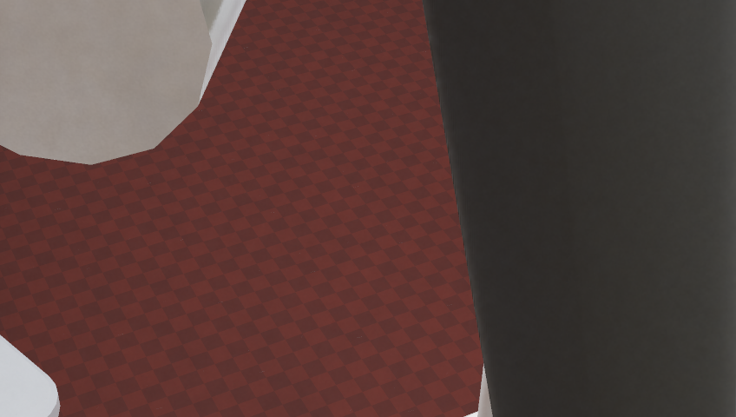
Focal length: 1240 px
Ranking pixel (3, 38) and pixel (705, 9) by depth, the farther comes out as pixel (3, 38).
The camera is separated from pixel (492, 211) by 0.267 meters.
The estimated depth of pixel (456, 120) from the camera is 0.260 meters.
